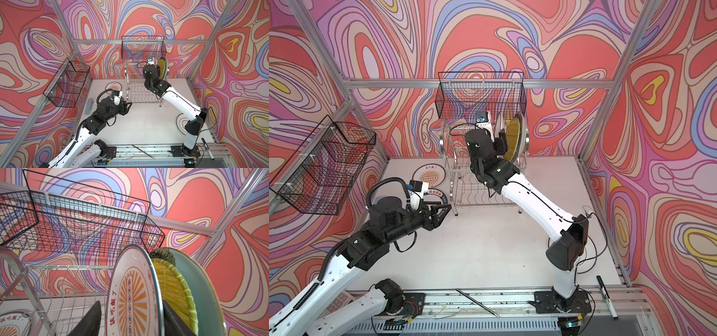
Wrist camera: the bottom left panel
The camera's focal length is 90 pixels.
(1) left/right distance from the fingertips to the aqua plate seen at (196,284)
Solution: The horizontal offset in the image from the tool tip to the aqua plate seen at (196,284) is 9.3 cm right.
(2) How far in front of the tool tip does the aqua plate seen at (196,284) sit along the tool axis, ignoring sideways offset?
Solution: The approach-axis offset between the TCP and the aqua plate seen at (196,284) is 3.2 cm.
